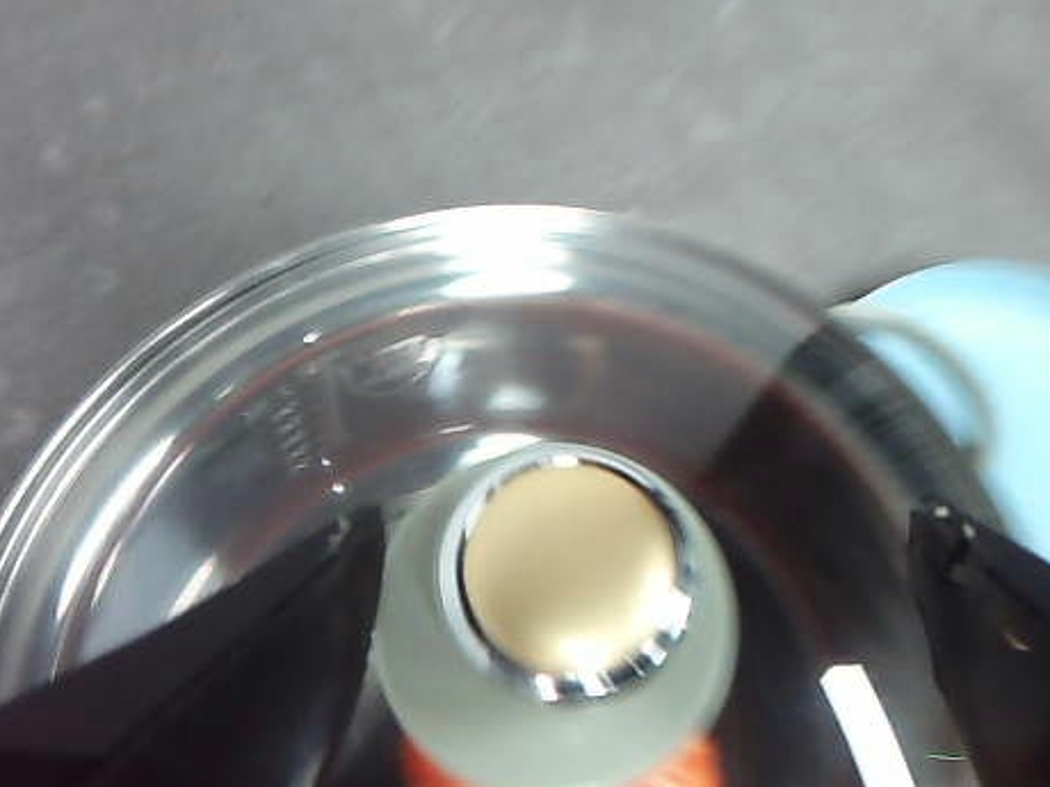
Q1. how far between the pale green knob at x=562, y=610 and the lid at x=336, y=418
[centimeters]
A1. The distance is about 11.3 cm.

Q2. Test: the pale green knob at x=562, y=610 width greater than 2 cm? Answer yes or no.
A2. yes

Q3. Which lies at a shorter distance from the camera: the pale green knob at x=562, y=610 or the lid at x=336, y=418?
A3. That would be the pale green knob.

